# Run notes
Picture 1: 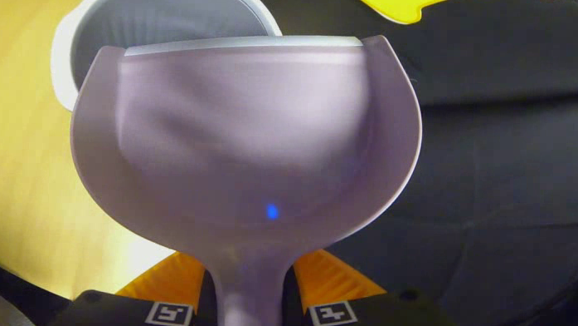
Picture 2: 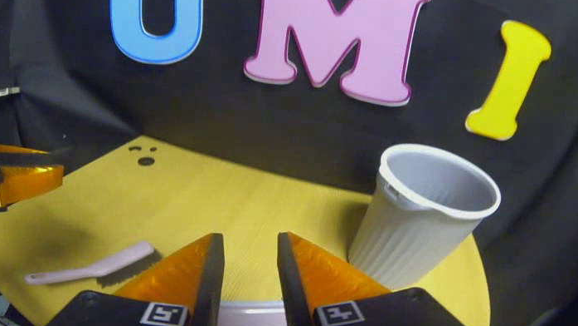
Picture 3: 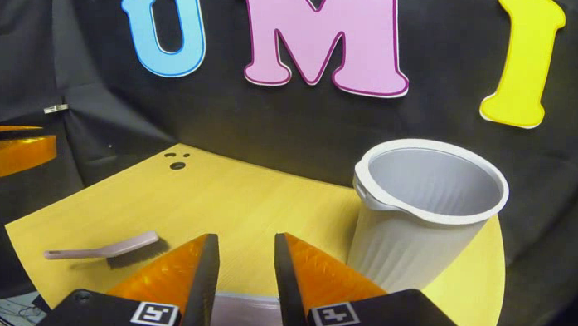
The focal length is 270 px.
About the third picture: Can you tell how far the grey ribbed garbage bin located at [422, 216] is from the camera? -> Roughly 28.5 cm from the viewpoint.
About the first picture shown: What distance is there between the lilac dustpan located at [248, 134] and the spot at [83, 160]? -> My estimate is 9.7 cm.
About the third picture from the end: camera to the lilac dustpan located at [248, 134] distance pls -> Somewhere near 15.1 cm.
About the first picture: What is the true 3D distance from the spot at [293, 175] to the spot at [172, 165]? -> Estimated: 7.1 cm.
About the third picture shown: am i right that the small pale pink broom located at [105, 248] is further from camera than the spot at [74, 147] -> no
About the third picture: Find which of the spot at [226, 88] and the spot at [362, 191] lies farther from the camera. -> The more distant is the spot at [226, 88].
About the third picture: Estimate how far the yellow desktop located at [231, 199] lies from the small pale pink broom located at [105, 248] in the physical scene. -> That's roughly 35.7 cm.
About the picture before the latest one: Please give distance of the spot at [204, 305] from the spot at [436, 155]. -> Just about 53.3 cm.
